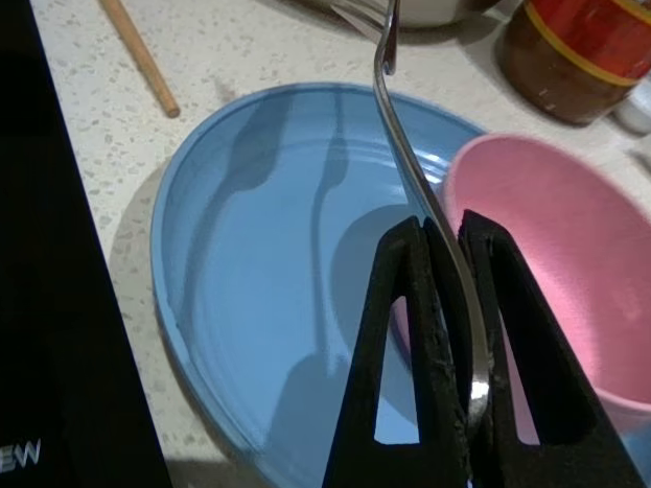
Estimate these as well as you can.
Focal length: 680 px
A string stretched from point (370, 198) to point (423, 128) would measure 5.1 cm.
distance from point (56, 89) to point (194, 362) is roughly 12.4 cm
Of point (194, 362) and point (370, 198), the more distant from the viewpoint is point (370, 198).
Measured from the camera, point (578, 137) is 38.4 cm away.
The distance from the camera to point (299, 159) is 27.2 cm.
Point (56, 89) has a depth from the camera of 25.4 cm.
The camera sees point (374, 175) at a depth of 28.9 cm.
Seen from the camera, point (423, 128) lies at a depth of 30.8 cm.
